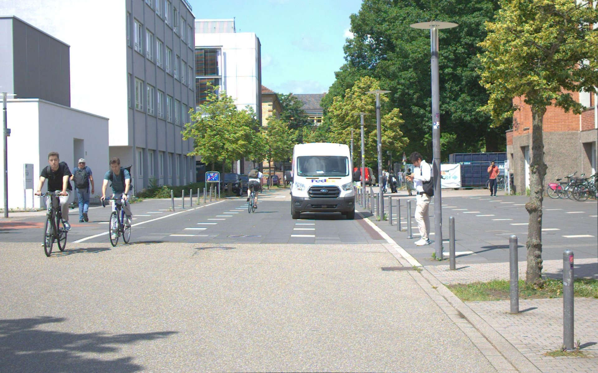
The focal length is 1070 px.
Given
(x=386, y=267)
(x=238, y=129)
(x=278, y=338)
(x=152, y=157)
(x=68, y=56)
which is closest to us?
(x=278, y=338)

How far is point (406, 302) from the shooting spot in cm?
1210

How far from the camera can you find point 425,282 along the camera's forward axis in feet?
46.9

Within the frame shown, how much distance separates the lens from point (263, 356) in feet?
28.3

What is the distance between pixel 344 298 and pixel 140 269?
436 cm

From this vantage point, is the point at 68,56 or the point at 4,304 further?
the point at 68,56

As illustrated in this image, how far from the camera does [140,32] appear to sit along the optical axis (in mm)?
63889

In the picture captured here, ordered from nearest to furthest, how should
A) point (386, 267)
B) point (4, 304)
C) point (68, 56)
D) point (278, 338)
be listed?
point (278, 338)
point (4, 304)
point (386, 267)
point (68, 56)

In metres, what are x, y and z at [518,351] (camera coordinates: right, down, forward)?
(1.82, 1.38, 8.78)

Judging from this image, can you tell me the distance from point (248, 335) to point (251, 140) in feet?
197

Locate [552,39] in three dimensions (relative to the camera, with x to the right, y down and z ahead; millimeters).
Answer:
(2819, -1574, 11785)

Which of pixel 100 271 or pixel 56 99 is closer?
pixel 100 271

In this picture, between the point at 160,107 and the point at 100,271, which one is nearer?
the point at 100,271

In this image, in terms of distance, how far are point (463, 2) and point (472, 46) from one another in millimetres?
3261

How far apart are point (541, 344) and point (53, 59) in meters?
43.8

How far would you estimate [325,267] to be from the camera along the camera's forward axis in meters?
16.2

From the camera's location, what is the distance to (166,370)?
7.90 m

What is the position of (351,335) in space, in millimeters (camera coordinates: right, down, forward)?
(495, 1373, 9652)

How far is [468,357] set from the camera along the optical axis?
8.51 m

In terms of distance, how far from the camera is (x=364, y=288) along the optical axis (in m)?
13.5

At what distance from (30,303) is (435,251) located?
9.08 m

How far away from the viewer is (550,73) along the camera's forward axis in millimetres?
12233

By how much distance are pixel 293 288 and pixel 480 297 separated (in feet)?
7.92
